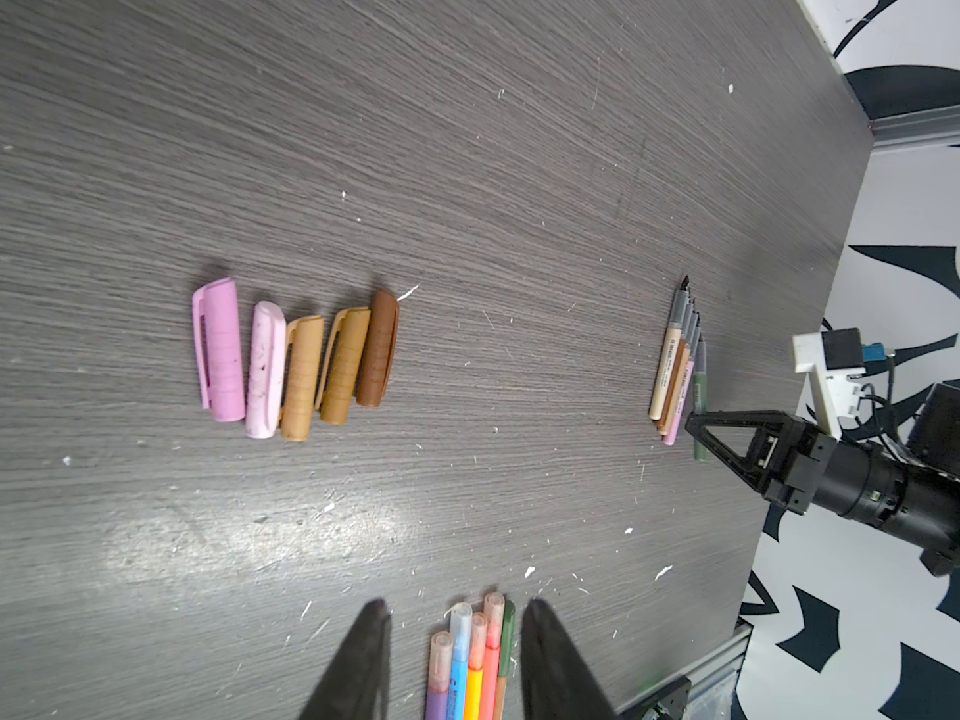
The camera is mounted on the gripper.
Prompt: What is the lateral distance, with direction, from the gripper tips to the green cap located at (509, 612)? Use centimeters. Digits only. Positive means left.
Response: -4.8

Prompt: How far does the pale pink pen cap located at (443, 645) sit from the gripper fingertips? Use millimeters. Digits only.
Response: 243

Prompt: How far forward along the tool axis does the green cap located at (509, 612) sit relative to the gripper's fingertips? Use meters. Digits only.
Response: 0.165

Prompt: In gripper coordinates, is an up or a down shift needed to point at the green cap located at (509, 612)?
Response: down

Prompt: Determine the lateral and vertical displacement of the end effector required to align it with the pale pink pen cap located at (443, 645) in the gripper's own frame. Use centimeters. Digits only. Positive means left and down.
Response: [0.3, 20.4]

